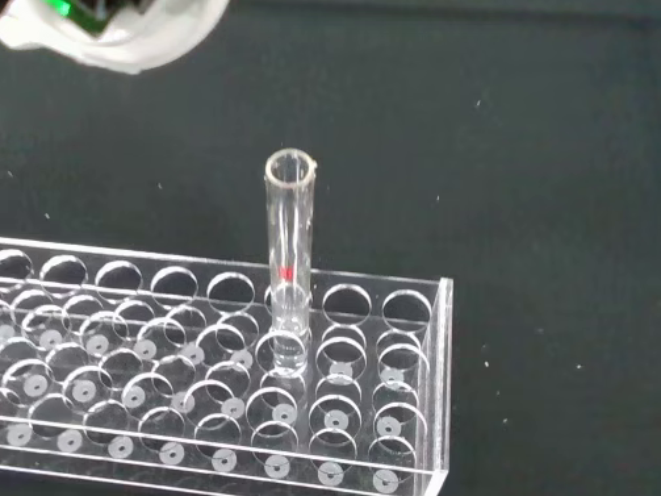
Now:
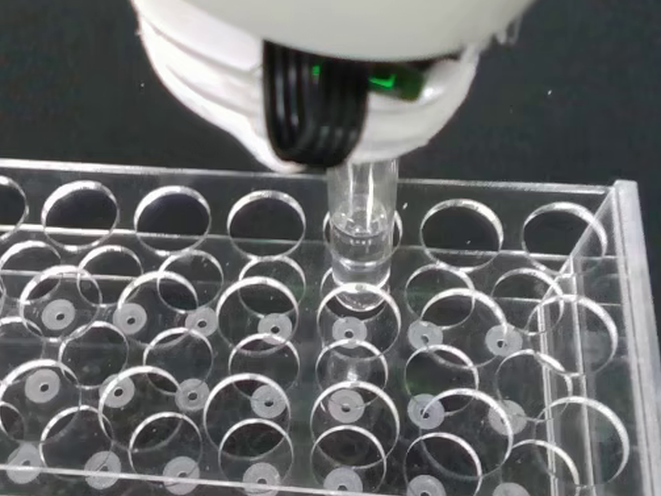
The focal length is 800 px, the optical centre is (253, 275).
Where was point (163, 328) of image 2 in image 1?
[165, 355]
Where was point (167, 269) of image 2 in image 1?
[170, 317]
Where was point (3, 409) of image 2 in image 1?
[58, 405]
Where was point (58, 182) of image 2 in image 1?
[106, 260]
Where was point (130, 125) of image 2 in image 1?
[149, 217]
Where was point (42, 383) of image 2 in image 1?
[85, 389]
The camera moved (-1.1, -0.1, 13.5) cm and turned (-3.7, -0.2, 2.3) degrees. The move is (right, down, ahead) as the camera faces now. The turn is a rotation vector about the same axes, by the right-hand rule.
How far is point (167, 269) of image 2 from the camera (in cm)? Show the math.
Same point in image 1: (170, 317)
Lens distortion: small
With the camera's turn undone = (170, 317) rotated by (3.7, 0.2, -2.3) degrees = (174, 269)
Parallax in x = 174 - 167 = 7 px, too small to triangulate
Depth by eye ≈ 27.0 cm
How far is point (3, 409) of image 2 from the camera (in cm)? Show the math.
Same point in image 1: (58, 405)
Lens distortion: small
With the camera's turn undone = (58, 405) rotated by (3.7, 0.2, -2.3) degrees = (67, 360)
Parallax in x = 67 - 3 = 64 px
Pixels from centre = 67 - 253 = -186 px
Depth = (focal length · move right - pixels from centre · move ahead) / parallax = (800 · (-1.1) - (-186) · 13.5) / 64 = (-880 - (-2511)) / 64 = 1631 / 64 = 25.5 cm
